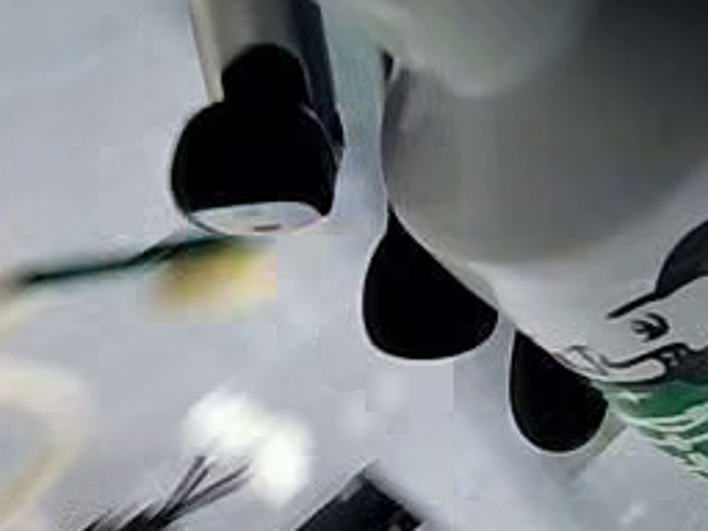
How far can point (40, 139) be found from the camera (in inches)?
21.94

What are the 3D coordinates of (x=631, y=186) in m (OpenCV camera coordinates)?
(0.027, -0.008, 0.081)

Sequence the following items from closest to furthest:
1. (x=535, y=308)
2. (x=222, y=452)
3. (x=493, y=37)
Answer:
(x=493, y=37) < (x=535, y=308) < (x=222, y=452)

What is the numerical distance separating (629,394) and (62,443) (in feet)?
1.690

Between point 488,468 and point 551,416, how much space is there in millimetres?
540

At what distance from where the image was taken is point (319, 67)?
131 millimetres

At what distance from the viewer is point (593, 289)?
9.0 centimetres

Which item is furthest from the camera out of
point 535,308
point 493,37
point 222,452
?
point 222,452

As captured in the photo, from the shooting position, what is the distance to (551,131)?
0.080m

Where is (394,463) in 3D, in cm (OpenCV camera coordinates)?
(2.8, 14.9, 64.5)

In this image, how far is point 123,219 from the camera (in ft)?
1.883

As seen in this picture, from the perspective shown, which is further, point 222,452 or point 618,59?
point 222,452

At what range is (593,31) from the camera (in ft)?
0.247

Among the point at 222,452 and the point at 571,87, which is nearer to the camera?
the point at 571,87

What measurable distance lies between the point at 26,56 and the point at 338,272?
0.218m

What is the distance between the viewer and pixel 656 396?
10.9 centimetres

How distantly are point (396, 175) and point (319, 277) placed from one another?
20.63 inches

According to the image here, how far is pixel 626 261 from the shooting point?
0.284 feet

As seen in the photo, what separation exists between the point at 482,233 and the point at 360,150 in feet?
1.759

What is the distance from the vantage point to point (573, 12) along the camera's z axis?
74 mm

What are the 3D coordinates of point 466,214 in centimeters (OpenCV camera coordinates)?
(1.1, -0.5, 8.8)

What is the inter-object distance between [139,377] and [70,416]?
4.4 cm

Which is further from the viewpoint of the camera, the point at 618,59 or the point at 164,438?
the point at 164,438
